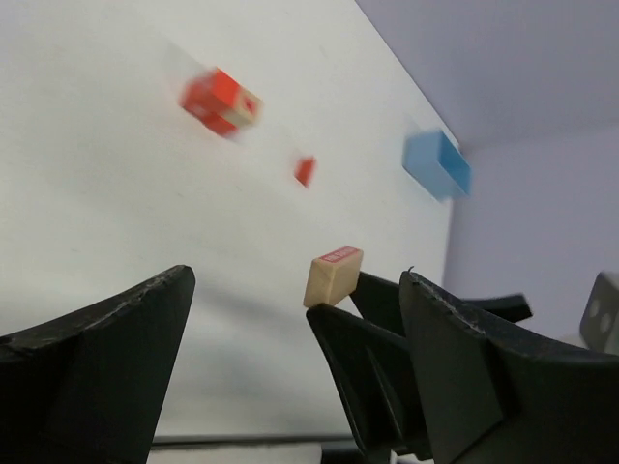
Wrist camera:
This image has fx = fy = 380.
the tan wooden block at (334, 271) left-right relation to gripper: Right.
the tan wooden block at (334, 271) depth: 0.207m.
